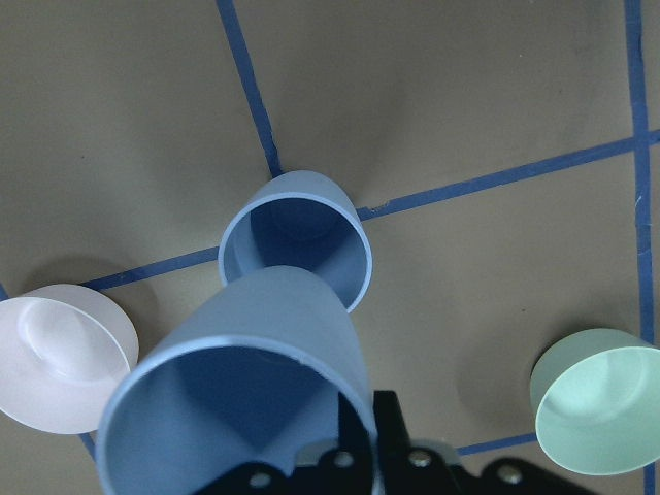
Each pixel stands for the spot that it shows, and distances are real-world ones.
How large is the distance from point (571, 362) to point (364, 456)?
27.9cm

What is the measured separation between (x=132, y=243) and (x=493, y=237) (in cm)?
26.5

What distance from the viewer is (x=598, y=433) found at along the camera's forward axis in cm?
39.8

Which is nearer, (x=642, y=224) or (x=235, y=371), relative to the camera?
(x=235, y=371)

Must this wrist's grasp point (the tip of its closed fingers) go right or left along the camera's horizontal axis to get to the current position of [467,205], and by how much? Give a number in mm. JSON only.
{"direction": "right", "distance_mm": 83}

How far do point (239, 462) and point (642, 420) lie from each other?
0.36 m

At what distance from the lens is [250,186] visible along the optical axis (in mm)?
335

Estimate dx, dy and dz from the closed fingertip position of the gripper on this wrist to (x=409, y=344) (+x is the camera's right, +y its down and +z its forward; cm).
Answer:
(4.8, 2.1, 22.3)

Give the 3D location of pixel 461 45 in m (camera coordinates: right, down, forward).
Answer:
(0.079, -0.125, 0.300)

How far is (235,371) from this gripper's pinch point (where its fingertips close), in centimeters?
7.7

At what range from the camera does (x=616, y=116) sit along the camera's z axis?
1.033 ft

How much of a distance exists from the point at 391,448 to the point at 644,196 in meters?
0.31

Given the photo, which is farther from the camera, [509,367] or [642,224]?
[509,367]

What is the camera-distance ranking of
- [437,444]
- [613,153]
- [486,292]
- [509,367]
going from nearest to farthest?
[437,444] < [613,153] < [486,292] < [509,367]

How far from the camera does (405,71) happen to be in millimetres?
306

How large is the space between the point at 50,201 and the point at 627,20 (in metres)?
0.40

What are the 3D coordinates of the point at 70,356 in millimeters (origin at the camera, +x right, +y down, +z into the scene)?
(-217, 92, 389)

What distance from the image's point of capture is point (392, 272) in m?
0.36

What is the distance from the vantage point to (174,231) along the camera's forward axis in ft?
1.14

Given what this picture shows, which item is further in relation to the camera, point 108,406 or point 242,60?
point 242,60

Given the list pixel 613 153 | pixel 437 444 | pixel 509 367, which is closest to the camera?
pixel 437 444

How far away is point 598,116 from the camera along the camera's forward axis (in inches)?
12.40

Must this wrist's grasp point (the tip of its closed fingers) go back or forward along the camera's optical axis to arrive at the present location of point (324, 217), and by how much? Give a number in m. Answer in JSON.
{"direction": "forward", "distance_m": 0.180}

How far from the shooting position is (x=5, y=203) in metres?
0.34

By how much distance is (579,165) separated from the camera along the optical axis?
0.33 metres

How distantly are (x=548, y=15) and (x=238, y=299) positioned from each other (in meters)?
0.26

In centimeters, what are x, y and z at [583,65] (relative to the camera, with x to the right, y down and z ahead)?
(15.8, -11.4, 30.3)
